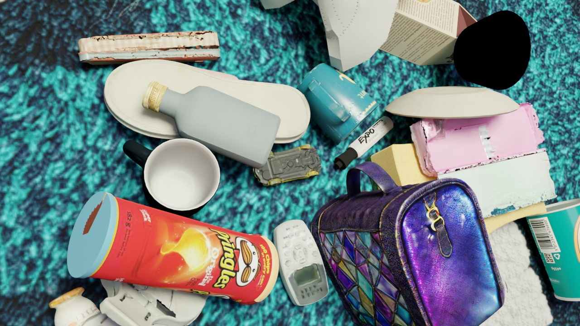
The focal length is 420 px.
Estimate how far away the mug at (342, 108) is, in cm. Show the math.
Opposite edges: (306, 74), (358, 126)
Physical size across the line of sight ≈ 10.6 cm
Size in the image = √((358 - 306)² + (126 - 74)²) = 74 px
Depth = focal length × physical size / size in the image = 420 × 10.6 / 74 = 60.2 cm
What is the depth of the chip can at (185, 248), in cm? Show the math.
Opposite edges: (72, 232), (278, 264)
Physical size across the line of sight ≈ 22.7 cm
Size in the image = √((278 - 72)² + (264 - 232)²) = 208 px
Depth = focal length × physical size / size in the image = 420 × 22.7 / 208 = 45.8 cm
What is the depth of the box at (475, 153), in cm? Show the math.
Opposite edges: (419, 163), (543, 137)
Physical size across the line of sight ≈ 18.9 cm
Size in the image = √((543 - 419)² + (163 - 137)²) = 127 px
Depth = focal length × physical size / size in the image = 420 × 18.9 / 127 = 62.5 cm
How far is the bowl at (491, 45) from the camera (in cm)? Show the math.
Opposite edges: (498, 11), (498, 90)
Physical size across the line of sight ≈ 12.2 cm
Size in the image = 90 - 11 = 79 px
Depth = focal length × physical size / size in the image = 420 × 12.2 / 79 = 64.9 cm
